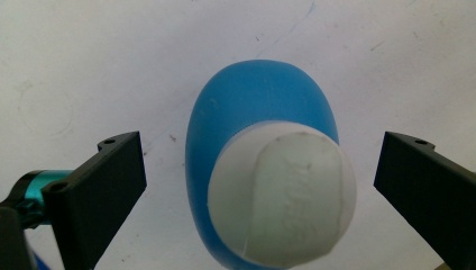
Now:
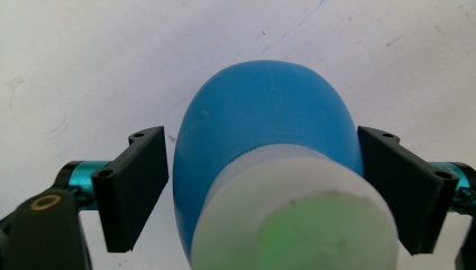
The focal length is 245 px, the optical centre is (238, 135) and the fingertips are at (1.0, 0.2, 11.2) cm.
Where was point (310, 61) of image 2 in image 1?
[301, 64]
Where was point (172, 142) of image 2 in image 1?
[173, 141]
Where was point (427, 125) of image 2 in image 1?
[410, 123]
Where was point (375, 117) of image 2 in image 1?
[362, 116]
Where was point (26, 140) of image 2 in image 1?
[33, 141]
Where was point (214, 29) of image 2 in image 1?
[212, 36]
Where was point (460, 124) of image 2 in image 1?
[440, 121]
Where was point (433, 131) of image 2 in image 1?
[416, 128]
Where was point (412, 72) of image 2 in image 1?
[394, 74]
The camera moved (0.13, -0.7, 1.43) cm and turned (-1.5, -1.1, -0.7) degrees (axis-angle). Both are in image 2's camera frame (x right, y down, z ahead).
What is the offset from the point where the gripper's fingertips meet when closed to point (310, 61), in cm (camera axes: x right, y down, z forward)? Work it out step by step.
Same point in image 1: (301, 64)
Lens distortion: small
With the camera's turn undone = (301, 64) rotated by (1.5, 1.1, 0.7) degrees = (307, 57)
Disparity in y = 57 - 61 = -4 px, too small to triangulate
Depth by eye: about 21.2 cm
Right of the camera = (x - centre x) * depth / focal length = (310 - 238) * 21.2 / 245 = 6.2 cm
Down from the camera = (y - centre y) * depth / focal length = (61 - 135) * 21.2 / 245 = -6.4 cm
Offset = (right, down, depth) - fingertips = (6.2, -6.4, 21.2) - (1.0, 0.2, 11.2) = (5.2, -6.6, 10.0) cm
Between the fingers? no
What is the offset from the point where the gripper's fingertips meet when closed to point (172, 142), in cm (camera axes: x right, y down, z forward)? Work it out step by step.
Same point in image 1: (173, 141)
Lens distortion: small
With the camera's turn undone = (173, 141) rotated by (1.5, 1.1, 0.7) degrees = (178, 134)
Disparity in y = 134 - 142 = -8 px, too small to triangulate
Depth by eye: about 21.8 cm
Right of the camera = (x - centre x) * depth / focal length = (172 - 238) * 21.8 / 245 = -5.9 cm
Down from the camera = (y - centre y) * depth / focal length = (142 - 135) * 21.8 / 245 = 0.6 cm
Offset = (right, down, depth) - fingertips = (-5.9, 0.6, 21.8) - (1.0, 0.2, 11.2) = (-6.9, 0.4, 10.6) cm
Between the fingers? no
